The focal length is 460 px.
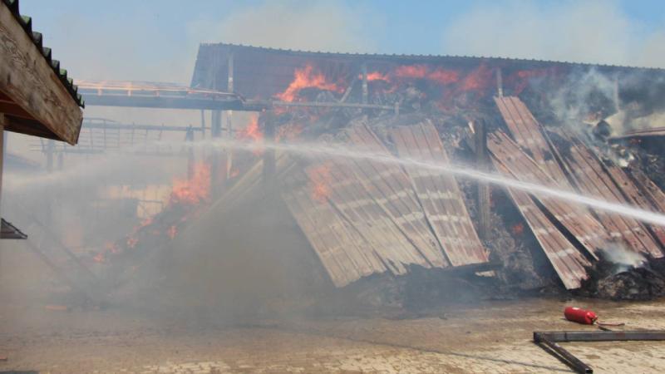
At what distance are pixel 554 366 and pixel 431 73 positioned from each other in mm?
18017

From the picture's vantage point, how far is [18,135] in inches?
1219

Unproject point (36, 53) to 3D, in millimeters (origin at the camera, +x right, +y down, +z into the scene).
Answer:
(-1700, -766, 2662)

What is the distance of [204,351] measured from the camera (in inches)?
253

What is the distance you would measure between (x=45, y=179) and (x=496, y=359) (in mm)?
20859

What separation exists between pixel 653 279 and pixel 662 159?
22.0 ft

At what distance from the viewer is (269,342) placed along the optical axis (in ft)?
22.7

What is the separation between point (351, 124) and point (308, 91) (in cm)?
624

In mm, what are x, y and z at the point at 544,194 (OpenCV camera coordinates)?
(5671, 189, 12438)

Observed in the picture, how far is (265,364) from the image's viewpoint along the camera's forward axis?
6.00m

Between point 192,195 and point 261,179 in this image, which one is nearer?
point 261,179

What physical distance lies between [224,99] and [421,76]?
34.9 ft

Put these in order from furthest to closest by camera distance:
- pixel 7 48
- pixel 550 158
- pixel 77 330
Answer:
pixel 550 158 → pixel 77 330 → pixel 7 48

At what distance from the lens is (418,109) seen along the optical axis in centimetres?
1881

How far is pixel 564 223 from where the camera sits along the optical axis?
38.2 ft

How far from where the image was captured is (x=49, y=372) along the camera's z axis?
5664mm

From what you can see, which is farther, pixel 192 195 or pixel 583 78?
pixel 583 78

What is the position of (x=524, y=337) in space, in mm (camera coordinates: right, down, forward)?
(3041, 2394, 7363)

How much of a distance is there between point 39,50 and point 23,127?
1451 millimetres

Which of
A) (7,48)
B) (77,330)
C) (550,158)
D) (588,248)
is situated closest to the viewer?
(7,48)

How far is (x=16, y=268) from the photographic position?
12734 mm

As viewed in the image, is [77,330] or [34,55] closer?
[34,55]

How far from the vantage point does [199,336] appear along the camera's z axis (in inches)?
283
